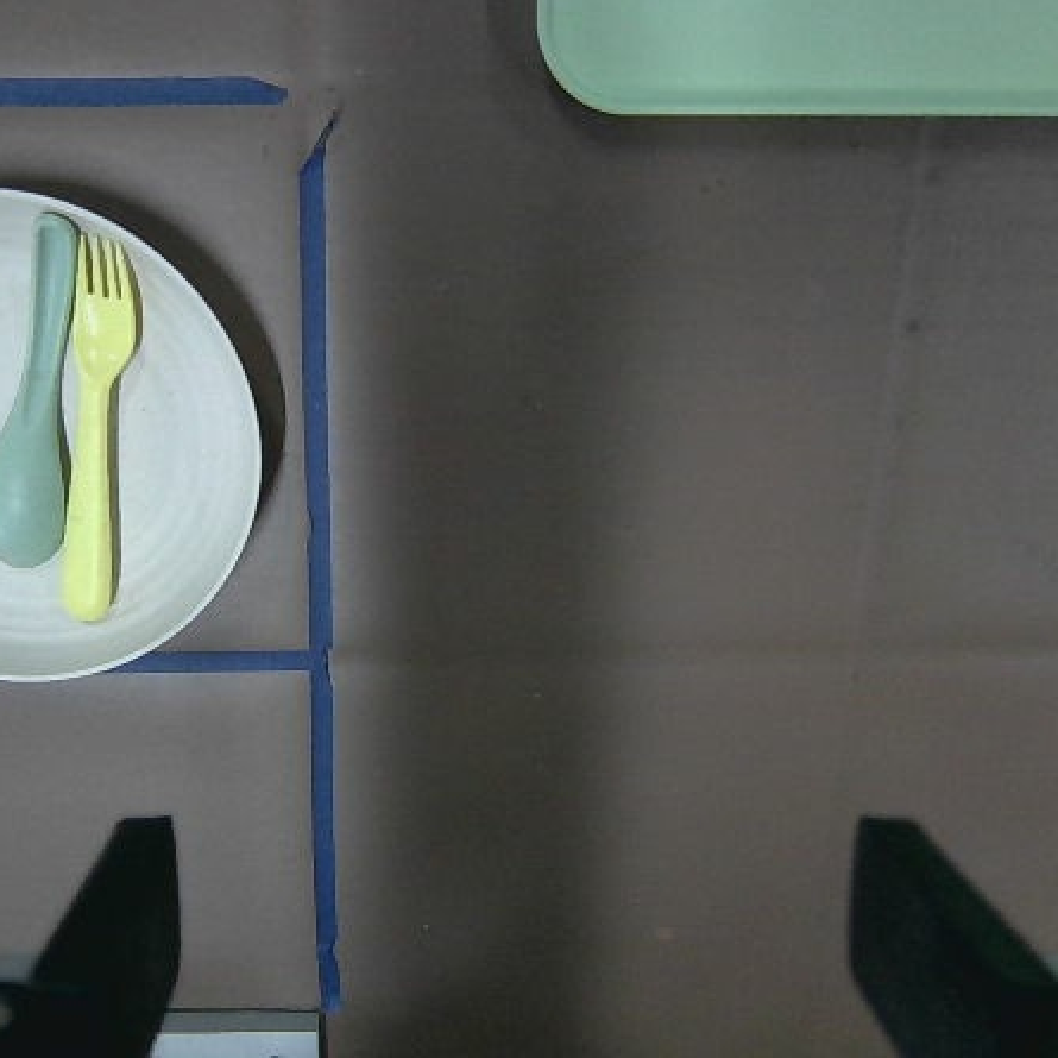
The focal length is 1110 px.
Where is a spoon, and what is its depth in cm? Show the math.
Position in the image: (20, 505)
Edge pixels: (17, 566), (38, 218)
Span in pixels = sqrt((38 - 17)^2 + (566 - 218)^2) = 349 px
Real span: about 14.8 cm
Distance from the camera = focal length * real span / span in pixels = 1110 * 14.8 / 349 = 47.1 cm
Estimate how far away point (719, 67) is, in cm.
42.7
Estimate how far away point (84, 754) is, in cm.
51.8
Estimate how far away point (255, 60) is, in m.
0.424
